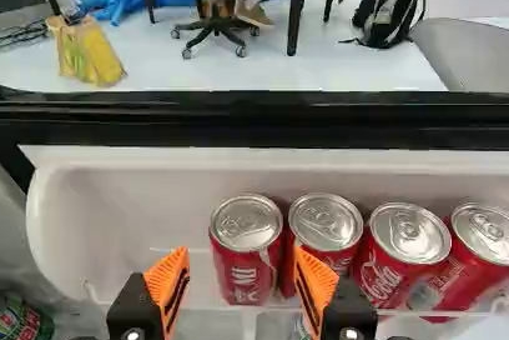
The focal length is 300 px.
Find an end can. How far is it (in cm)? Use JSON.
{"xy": [243, 260], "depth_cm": 21.1}
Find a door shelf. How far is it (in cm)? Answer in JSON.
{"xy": [124, 204], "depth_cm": 26.1}
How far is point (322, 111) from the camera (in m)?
0.189
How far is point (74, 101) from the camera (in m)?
0.197
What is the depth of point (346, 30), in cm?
238.0
